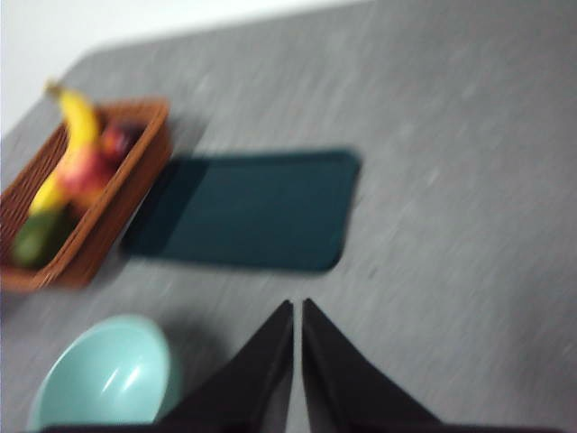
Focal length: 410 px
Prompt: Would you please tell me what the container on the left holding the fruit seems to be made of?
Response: It seems to be made of a brown woven material, such as wicker.

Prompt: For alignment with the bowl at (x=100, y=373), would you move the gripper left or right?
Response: Left.

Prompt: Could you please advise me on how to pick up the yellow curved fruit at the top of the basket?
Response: Grip it gently around its middle so that it doesn't bruise, and lift it slowly.

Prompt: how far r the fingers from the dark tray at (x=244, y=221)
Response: 325 mm.

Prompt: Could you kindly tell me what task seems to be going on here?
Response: Possibly moving items on a tabletop

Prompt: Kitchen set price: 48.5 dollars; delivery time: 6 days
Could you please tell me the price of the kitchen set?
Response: 48.5 dollars

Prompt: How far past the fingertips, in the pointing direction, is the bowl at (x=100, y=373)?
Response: 182 mm.

